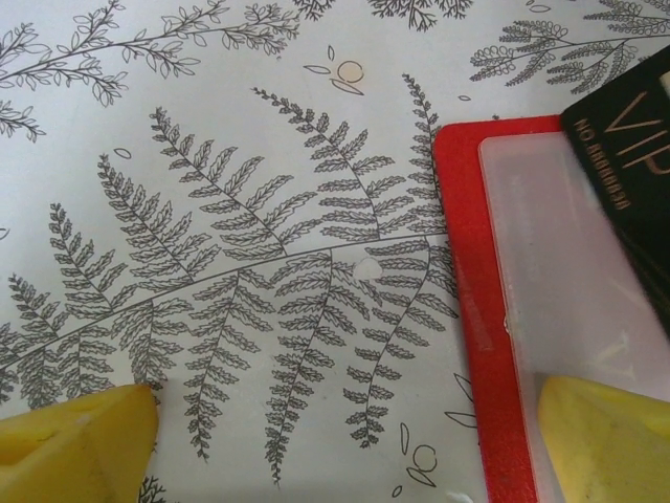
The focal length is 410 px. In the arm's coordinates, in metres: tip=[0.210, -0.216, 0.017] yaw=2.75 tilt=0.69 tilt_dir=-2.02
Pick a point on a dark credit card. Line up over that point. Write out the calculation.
Dark credit card: pixel (618, 126)
Where the gripper would land: (345, 398)
Offset right in the image ≈ 0.067 m
Offset up in the image ≈ 0.063 m
Image right, in the arm's axes = (cos(yaw), sin(yaw)) = (cos(2.75), sin(2.75)) = (-0.924, 0.382)
Image up, in the arm's axes = (-sin(yaw), cos(yaw)) = (-0.382, -0.924)
Move = offset right × image right + offset up × image up = 0.067 × (-0.924, 0.382) + 0.063 × (-0.382, -0.924) = (-0.086, -0.033) m
New position = tip + move = (0.210, -0.216) + (-0.086, -0.033) = (0.124, -0.249) m
Length of the move = √((-0.086)² + (-0.033)²) = 0.092 m
Lined up already (within 0.02 m)? 0.092 ≥ 0.02, so no
